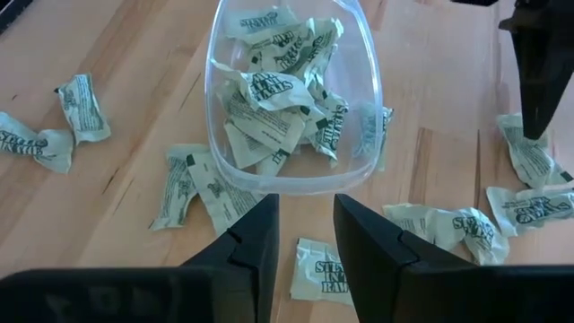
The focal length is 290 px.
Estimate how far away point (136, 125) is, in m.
0.199
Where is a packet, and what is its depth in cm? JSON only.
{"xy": [533, 206], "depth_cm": 18.8}
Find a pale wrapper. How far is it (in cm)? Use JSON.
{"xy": [319, 283], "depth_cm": 16.5}
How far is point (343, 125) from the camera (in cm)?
20.1
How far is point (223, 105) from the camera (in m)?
0.169
